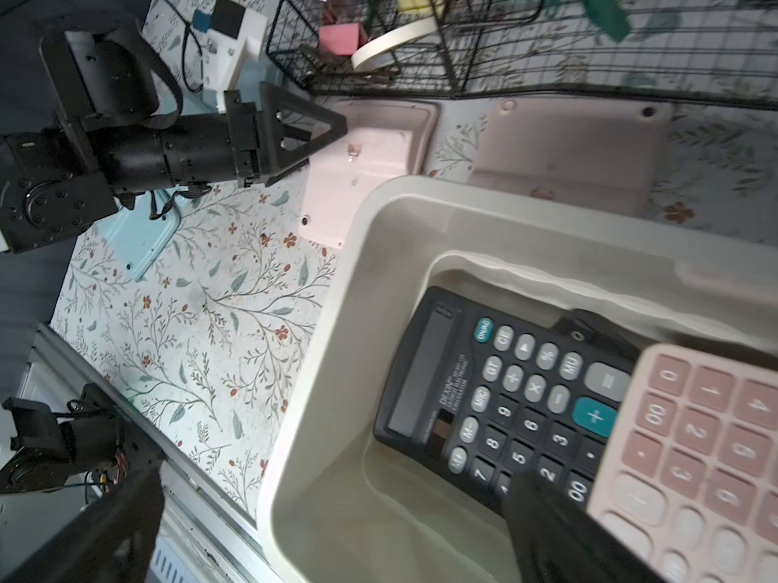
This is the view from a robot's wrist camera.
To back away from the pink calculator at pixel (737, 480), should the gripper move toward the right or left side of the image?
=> Left
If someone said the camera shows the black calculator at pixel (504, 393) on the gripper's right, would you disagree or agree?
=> Agree
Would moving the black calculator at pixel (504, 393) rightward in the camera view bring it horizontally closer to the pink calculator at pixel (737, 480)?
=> Yes
